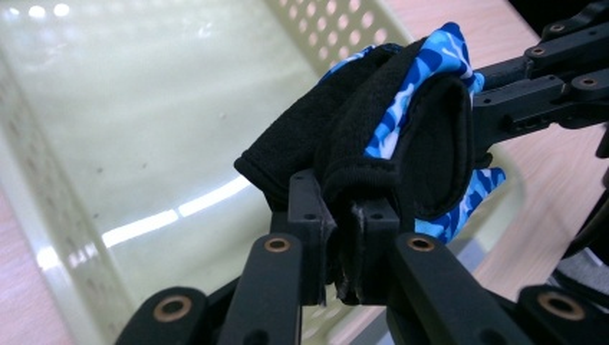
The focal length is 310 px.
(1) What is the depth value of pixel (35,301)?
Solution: 14.1 cm
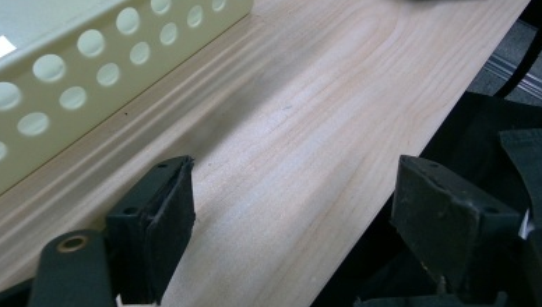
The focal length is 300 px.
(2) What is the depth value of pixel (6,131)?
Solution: 9.6 cm
